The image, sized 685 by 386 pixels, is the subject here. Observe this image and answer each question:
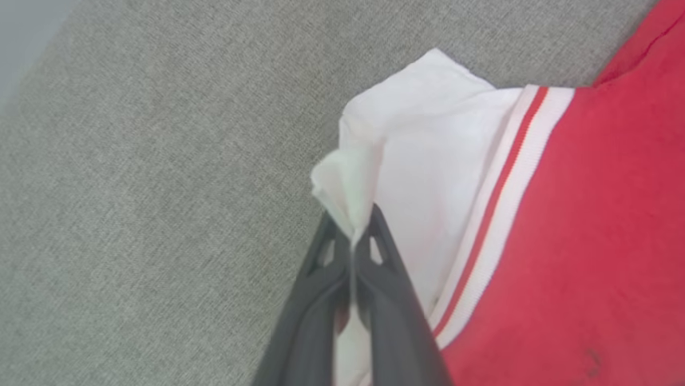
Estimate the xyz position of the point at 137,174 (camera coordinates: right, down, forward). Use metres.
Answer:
(-0.100, -0.009, 0.198)

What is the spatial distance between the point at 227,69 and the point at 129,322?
0.131 m

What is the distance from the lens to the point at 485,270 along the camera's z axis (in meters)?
0.162

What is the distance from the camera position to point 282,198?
0.183 metres

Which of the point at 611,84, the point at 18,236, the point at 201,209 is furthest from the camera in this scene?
the point at 18,236

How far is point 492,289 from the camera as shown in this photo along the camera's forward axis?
0.532ft

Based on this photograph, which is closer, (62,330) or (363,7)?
(363,7)

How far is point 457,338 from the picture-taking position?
6.45 inches

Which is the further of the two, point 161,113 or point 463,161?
point 161,113

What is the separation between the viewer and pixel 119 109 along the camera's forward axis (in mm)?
202

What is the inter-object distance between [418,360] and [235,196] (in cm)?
14.2

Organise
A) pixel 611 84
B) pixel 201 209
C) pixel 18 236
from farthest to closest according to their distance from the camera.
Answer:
pixel 18 236 → pixel 201 209 → pixel 611 84

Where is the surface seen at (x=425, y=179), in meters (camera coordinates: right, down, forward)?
(0.037, -0.006, 0.166)

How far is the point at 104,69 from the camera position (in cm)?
20.7

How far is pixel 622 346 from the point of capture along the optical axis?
156 mm

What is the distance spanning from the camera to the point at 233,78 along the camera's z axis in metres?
0.190

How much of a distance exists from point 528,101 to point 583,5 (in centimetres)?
5.4

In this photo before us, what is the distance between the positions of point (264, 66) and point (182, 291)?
113 millimetres

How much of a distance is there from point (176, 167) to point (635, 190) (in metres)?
0.210

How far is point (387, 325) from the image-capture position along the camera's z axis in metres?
0.069

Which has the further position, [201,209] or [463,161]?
[201,209]

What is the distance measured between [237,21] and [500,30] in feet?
0.408

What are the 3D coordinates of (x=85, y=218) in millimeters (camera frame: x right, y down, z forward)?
(-128, 13, 203)
